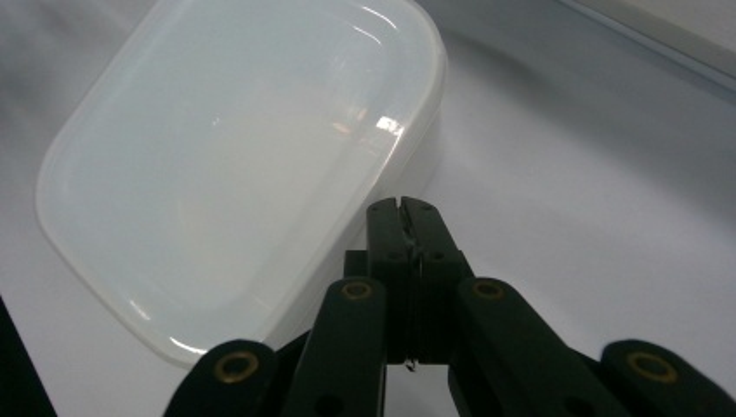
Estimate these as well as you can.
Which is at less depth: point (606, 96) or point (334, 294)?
Point (334, 294)
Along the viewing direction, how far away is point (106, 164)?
About 13 centimeters
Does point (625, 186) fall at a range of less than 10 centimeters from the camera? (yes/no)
No
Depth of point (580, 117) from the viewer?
About 15 centimeters
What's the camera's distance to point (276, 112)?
About 13 centimeters
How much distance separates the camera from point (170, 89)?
About 14 centimeters
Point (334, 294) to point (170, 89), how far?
About 11 centimeters
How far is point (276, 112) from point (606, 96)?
About 13 centimeters
